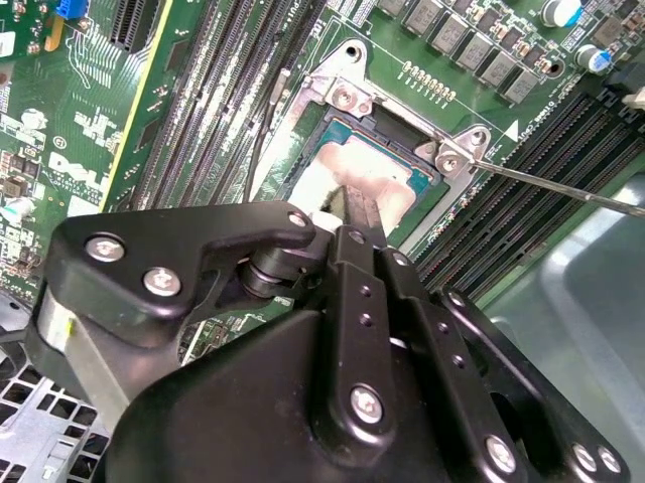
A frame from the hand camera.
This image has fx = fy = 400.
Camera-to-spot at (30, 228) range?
0.183 m
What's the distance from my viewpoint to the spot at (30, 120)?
0.153 m
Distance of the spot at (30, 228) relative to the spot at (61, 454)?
0.133 m
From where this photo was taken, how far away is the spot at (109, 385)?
0.065 m
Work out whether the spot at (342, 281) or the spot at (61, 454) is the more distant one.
the spot at (61, 454)
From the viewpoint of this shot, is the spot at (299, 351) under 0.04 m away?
no
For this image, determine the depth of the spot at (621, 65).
0.127 m
